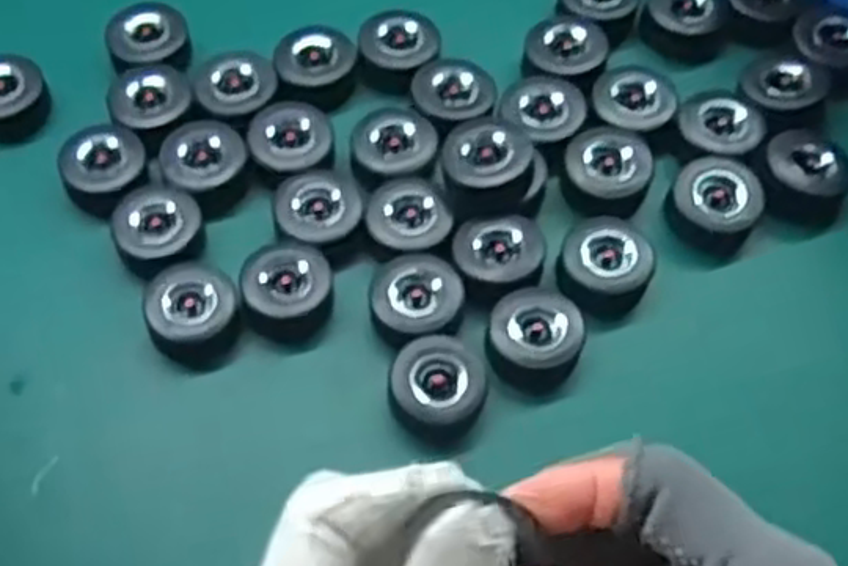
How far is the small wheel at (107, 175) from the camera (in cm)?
45.3
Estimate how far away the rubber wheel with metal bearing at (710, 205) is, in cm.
44.2
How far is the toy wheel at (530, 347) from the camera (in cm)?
41.3
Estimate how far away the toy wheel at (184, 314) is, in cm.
42.5
